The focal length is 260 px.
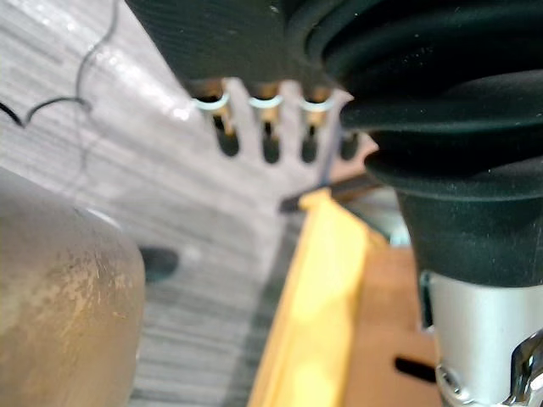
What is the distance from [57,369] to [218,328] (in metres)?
0.51

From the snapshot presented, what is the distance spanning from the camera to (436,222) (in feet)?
0.26

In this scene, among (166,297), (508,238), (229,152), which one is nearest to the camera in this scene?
(508,238)

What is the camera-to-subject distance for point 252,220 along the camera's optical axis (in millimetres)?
667

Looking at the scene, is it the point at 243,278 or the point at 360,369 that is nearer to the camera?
the point at 360,369

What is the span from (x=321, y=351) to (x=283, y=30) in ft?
1.62

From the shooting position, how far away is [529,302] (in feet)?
0.35

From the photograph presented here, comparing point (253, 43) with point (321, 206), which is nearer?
point (253, 43)

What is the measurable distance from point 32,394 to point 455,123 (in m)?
0.18

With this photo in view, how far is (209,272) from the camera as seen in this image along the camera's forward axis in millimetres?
592

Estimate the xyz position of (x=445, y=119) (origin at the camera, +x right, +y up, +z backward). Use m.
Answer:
(0.049, 0.027, -0.075)

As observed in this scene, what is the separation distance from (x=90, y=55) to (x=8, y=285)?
60.4 centimetres

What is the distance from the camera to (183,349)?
53.9 centimetres

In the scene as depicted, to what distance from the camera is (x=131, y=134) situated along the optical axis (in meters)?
0.54

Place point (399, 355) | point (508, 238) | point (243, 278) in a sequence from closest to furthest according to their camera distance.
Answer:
point (508, 238) → point (399, 355) → point (243, 278)

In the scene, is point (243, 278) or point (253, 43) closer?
point (253, 43)

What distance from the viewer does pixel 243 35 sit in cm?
9.7

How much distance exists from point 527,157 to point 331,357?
19.10 inches

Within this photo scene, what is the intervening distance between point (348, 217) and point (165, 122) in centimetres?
46.1

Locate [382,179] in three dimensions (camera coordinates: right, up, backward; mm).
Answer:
(39, 12, -97)

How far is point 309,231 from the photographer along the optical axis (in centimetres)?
53.5

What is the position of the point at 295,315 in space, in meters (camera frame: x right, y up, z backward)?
(0.030, -0.185, -0.461)

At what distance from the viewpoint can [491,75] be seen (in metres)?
0.07
